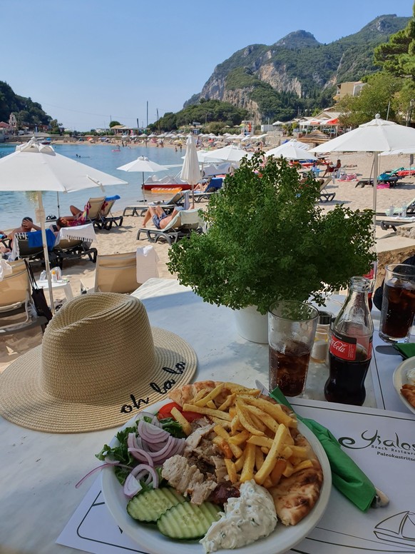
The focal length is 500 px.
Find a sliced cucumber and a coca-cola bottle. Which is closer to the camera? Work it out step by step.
Sliced cucumber: at (188, 520), depth ~ 51.9 cm
Coca-cola bottle: at (350, 347), depth ~ 71.0 cm
Comparison: 51.9 < 71.0
Answer: sliced cucumber
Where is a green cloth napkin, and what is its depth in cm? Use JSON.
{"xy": [338, 462], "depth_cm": 59.4}
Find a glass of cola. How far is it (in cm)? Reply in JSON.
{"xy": [290, 344], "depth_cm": 72.8}
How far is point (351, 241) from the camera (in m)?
0.808
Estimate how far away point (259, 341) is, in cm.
95.2
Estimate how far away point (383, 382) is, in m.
0.808
